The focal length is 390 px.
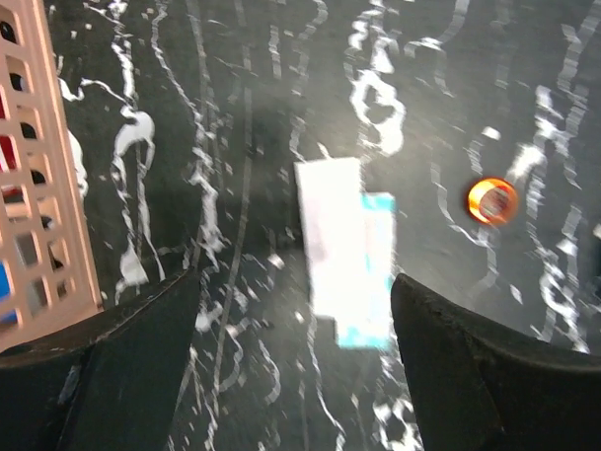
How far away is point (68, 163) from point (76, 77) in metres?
0.04

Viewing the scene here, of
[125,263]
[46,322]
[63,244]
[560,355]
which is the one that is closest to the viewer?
[560,355]

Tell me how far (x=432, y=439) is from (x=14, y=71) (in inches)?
8.73

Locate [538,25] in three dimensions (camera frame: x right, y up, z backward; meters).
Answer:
(0.123, 0.104, -0.201)

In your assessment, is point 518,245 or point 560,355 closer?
point 560,355

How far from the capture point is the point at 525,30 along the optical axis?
20.1 centimetres

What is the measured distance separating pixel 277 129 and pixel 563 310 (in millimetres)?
200

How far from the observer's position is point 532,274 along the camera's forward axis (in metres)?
0.23

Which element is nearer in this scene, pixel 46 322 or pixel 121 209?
pixel 46 322

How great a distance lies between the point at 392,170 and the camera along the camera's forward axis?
0.21m

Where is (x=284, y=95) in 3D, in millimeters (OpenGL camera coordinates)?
(-8, 67, -202)

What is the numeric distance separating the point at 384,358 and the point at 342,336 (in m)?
0.03

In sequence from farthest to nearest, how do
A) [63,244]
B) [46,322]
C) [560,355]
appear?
[63,244], [46,322], [560,355]

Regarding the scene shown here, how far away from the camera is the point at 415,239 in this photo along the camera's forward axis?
0.22m

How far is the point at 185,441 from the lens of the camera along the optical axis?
235 mm

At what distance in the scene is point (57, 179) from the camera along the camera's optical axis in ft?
0.62

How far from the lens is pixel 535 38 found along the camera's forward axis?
20.2cm

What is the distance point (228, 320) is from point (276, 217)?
0.07 meters

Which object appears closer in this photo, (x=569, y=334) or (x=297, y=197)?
(x=297, y=197)

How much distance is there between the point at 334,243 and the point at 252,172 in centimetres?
5.9

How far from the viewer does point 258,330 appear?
8.81 inches

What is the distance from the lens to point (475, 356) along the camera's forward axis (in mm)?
77

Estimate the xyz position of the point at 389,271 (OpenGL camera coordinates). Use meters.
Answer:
(0.050, -0.026, -0.220)
